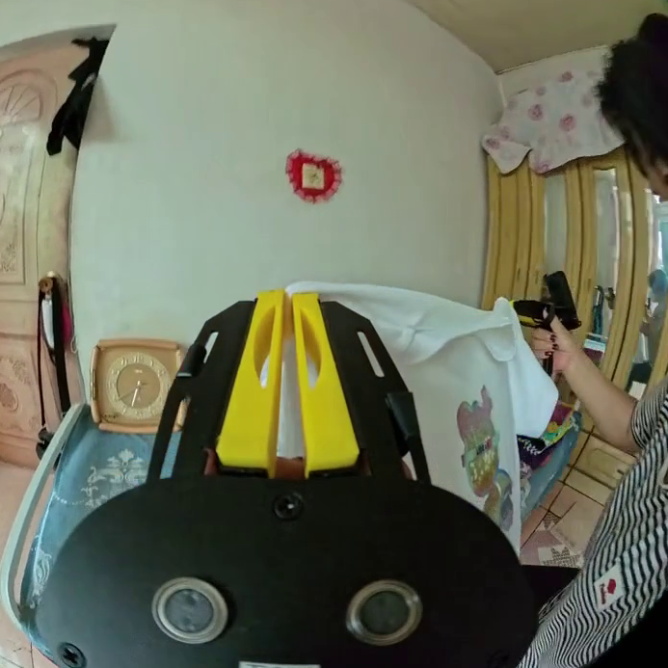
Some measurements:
Which of the spot at (507, 220) and the spot at (184, 321) is the camera farther from?
=> spot at (507, 220)
Which of the spot at (281, 129) and the spot at (104, 221) is the camera farther from?
=> spot at (281, 129)
Distance of the spot at (70, 173) from the lens? Report lengths in cm. Number only.
=> 60.8
How far is the spot at (155, 211) from me, looking through this camera? Report lengths in cm. Number only.
=> 81.2
Along the viewing direction, how far away is the spot at (161, 109)? Report lengths in cm. Number only.
=> 67.7
